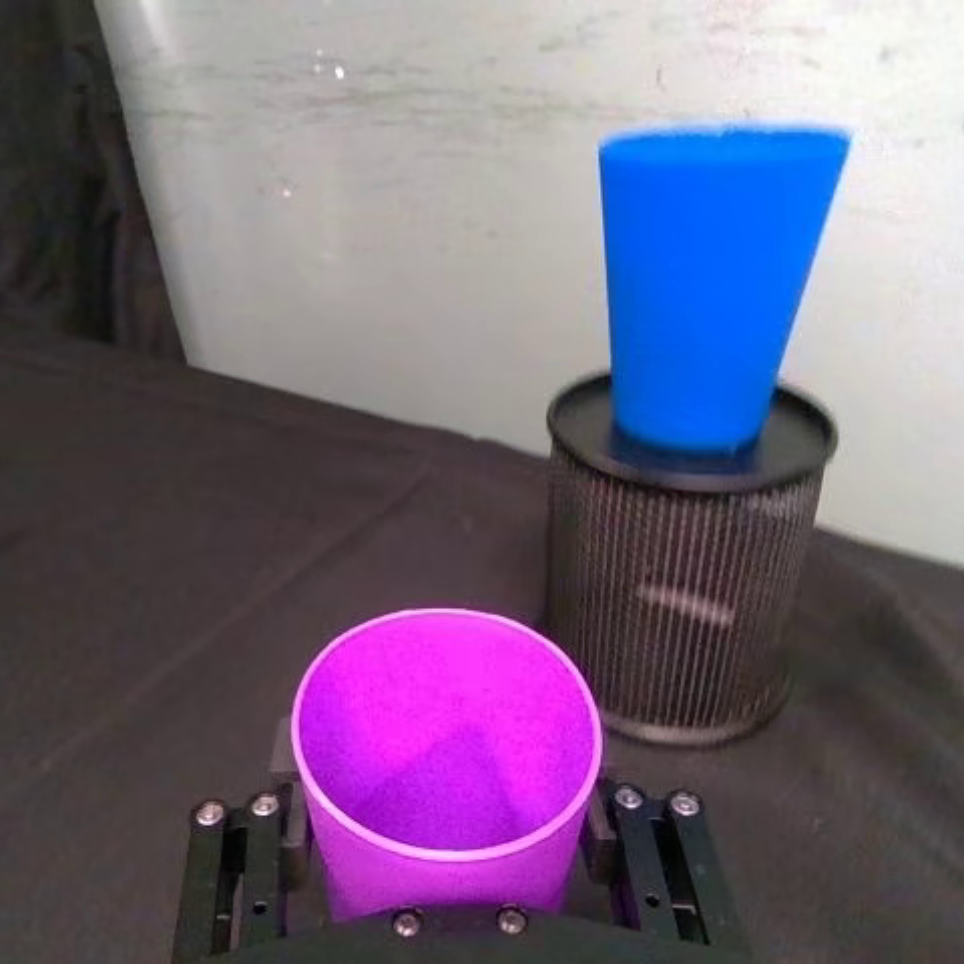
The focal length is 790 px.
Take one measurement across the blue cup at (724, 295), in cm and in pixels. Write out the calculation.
True size ≈ 9.6 cm
Edges: (724, 129), (724, 450)
Size in pixels = 450 - 129 = 321 px
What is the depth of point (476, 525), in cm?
37.5
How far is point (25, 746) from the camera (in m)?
0.273
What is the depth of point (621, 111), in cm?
61.3
